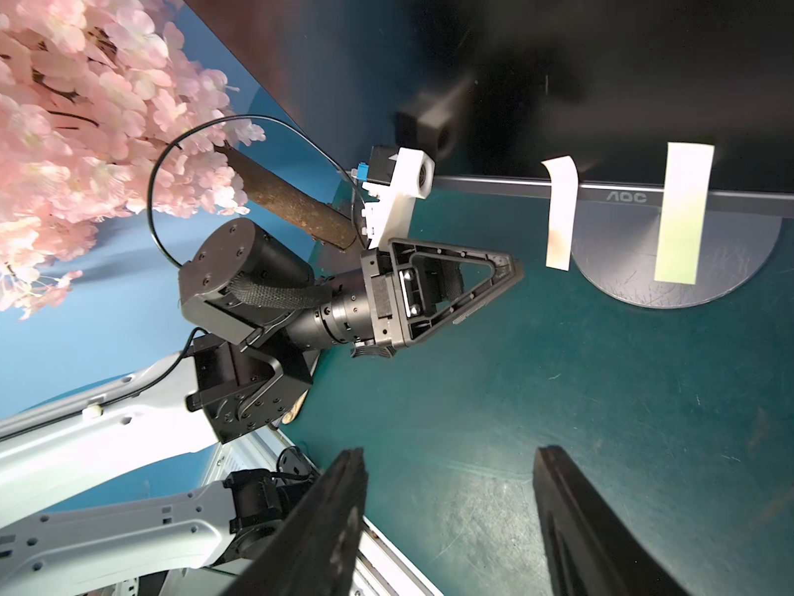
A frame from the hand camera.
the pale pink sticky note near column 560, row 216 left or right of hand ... right
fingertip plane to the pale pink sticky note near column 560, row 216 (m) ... 0.171
